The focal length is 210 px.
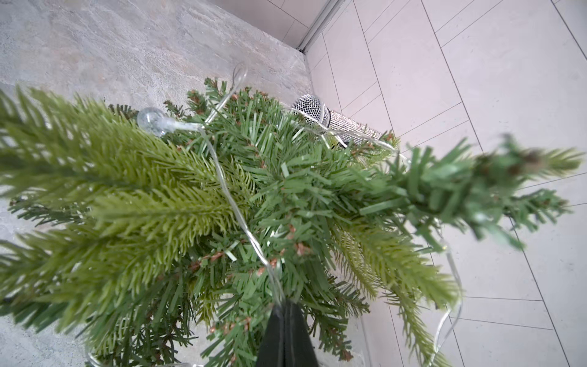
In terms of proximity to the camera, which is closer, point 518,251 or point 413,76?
point 518,251

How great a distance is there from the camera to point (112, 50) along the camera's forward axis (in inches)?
15.36

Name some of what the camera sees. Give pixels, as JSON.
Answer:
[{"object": "string lights", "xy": [230, 196]}]

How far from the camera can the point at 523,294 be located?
328 millimetres

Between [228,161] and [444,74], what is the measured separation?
51.2 cm

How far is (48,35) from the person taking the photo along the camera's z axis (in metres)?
0.340

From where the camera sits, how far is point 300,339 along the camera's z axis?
69mm

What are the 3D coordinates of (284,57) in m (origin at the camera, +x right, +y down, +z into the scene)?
(-0.001, -0.442, 0.710)

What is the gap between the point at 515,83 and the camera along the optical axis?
1.097ft

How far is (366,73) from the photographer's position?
1.839 feet

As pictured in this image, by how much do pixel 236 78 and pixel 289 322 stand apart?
0.586m

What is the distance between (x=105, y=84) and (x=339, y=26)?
64.0 centimetres

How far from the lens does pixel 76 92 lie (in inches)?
13.19

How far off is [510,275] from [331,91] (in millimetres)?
586

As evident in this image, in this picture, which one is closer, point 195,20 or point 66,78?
point 66,78

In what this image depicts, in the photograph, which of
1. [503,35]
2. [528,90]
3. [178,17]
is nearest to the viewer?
[528,90]

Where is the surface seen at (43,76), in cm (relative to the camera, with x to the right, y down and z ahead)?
(-37.6, -17.3, 31.9)

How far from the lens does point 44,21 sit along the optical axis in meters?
0.342
